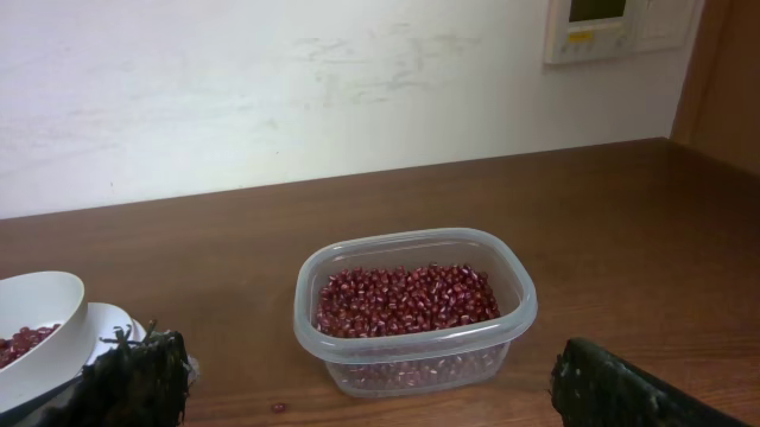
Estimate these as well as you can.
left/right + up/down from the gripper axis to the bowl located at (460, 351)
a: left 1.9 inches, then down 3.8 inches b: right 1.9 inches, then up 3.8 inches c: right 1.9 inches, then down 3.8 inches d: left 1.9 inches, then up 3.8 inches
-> c
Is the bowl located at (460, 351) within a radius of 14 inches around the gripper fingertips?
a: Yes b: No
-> a
